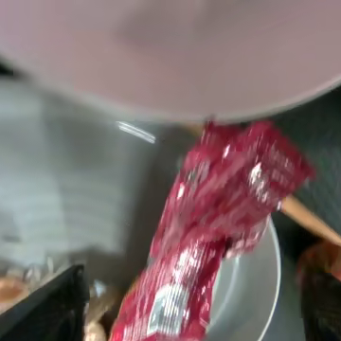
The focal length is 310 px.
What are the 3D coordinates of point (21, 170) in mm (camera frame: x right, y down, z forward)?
(-51, 0, 110)

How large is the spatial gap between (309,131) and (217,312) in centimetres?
10.4

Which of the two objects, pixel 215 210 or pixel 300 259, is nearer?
pixel 215 210

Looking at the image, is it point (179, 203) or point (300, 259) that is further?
point (300, 259)

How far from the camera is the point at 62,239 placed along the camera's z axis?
0.13 m

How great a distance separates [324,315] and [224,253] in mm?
31

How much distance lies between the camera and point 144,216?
12.8 centimetres

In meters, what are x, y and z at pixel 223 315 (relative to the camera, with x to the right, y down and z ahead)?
(0.028, 0.078, 0.161)

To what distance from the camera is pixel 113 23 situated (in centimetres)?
9.8

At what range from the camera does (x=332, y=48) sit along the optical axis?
0.07 metres

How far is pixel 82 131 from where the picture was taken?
0.11 meters

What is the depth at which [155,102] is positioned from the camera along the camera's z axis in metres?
0.06

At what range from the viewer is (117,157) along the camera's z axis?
116 millimetres

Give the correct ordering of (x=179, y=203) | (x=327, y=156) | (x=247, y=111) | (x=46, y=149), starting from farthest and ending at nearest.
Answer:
(x=327, y=156) > (x=46, y=149) > (x=179, y=203) > (x=247, y=111)

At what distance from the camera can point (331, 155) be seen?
0.426 ft

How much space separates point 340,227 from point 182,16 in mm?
124
